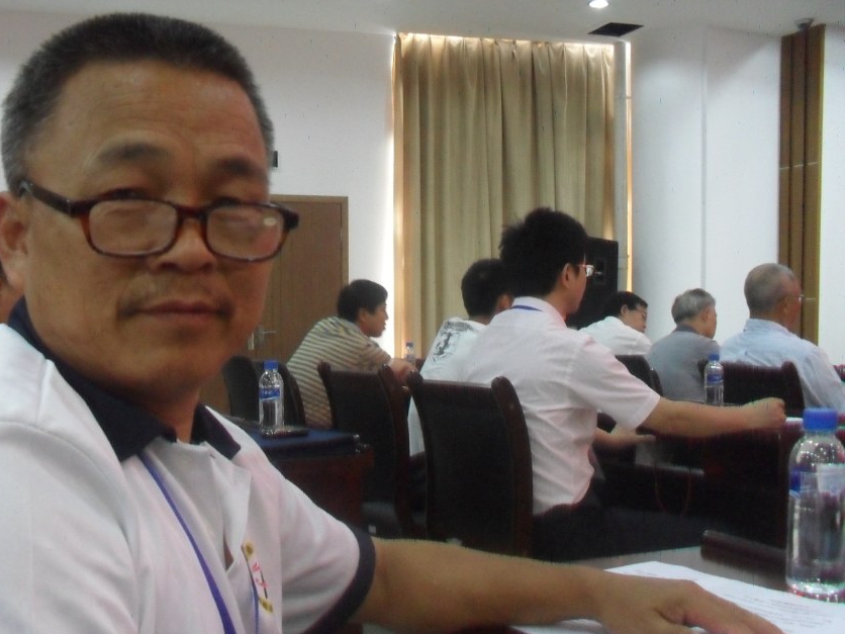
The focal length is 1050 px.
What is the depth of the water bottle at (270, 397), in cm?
257.5
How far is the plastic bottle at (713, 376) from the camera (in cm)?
357.4
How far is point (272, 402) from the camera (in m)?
2.545
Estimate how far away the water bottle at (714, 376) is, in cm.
357.4
